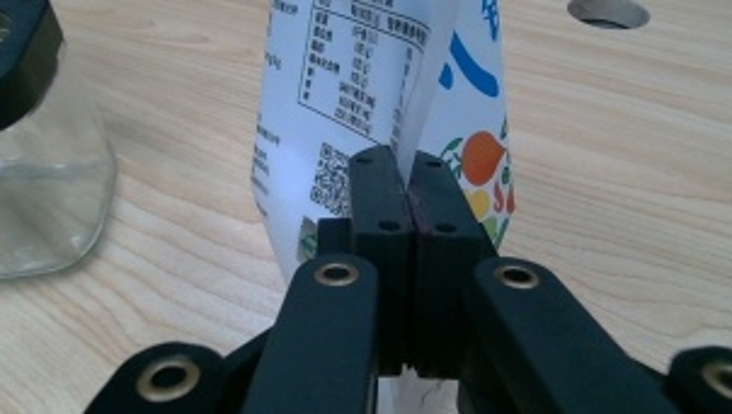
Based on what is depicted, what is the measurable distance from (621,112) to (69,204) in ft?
0.820

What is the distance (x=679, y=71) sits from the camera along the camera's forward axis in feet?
0.935

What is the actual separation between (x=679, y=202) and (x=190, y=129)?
222mm

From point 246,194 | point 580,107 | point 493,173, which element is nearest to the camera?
point 493,173

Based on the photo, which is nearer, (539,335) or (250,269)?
(539,335)

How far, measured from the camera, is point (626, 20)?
325mm

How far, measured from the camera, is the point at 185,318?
0.182 metres

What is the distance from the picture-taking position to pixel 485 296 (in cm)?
7.0

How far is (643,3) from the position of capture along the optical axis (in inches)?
13.48

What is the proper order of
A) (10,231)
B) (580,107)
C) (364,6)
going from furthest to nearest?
(580,107) > (10,231) > (364,6)

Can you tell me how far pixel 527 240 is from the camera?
20.4cm

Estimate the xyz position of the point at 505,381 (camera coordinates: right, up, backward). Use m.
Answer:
(0.016, -0.020, -0.063)

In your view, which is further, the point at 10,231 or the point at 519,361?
the point at 10,231

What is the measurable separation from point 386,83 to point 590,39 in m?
0.250

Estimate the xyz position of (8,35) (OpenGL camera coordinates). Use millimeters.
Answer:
(-114, 55, -160)

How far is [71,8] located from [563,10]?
1.112 feet

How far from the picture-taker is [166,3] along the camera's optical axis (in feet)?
1.180

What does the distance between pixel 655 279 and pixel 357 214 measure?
0.495 ft

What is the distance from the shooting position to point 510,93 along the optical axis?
0.895 feet

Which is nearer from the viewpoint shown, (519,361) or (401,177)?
(519,361)

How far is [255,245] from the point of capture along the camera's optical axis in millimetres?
205

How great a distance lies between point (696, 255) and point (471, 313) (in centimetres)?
16.3

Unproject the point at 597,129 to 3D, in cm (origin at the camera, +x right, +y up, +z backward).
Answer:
(11.0, 3.7, -25.1)
